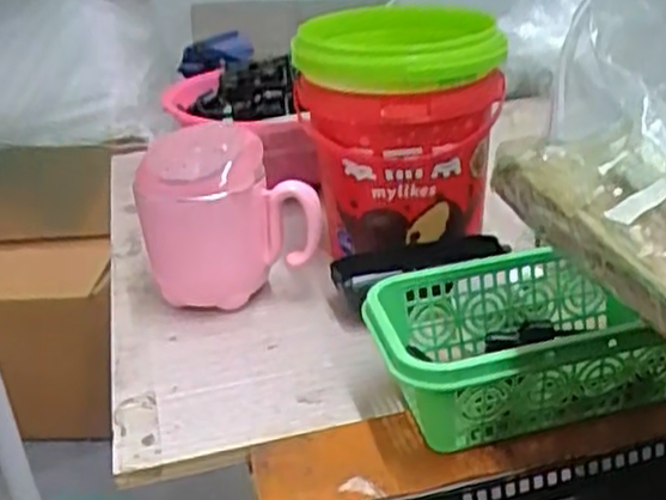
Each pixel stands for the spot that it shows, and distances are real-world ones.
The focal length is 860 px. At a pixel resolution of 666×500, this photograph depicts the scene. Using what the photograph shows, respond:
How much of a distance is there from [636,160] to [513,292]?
0.152 m

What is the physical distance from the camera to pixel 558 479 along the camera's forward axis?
40.8cm

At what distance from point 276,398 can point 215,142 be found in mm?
164

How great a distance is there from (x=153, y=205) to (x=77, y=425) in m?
1.420

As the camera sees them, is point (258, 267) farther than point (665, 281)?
Yes

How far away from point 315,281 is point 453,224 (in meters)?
0.096

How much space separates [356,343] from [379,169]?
0.110 metres

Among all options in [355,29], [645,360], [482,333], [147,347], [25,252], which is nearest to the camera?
[645,360]

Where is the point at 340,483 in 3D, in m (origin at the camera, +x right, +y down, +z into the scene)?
(0.003, 0.104, 0.384)

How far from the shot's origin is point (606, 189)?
0.310m

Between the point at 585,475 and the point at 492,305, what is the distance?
3.86 inches

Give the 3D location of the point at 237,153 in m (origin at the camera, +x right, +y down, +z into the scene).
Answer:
(-0.057, -0.057, 0.517)

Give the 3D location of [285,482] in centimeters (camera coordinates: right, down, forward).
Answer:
(-2.1, 10.5, 38.9)

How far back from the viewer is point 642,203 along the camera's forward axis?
29.3cm

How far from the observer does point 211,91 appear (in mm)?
715

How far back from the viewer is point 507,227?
23.07 inches

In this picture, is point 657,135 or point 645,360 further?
point 645,360

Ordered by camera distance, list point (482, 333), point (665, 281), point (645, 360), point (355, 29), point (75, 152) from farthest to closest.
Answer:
point (75, 152), point (355, 29), point (482, 333), point (645, 360), point (665, 281)

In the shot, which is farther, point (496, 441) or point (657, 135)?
point (496, 441)

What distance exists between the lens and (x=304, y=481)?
1.274 feet

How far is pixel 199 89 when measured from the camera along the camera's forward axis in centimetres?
73.1

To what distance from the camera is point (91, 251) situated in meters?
1.524

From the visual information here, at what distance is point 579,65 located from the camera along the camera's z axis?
526 millimetres
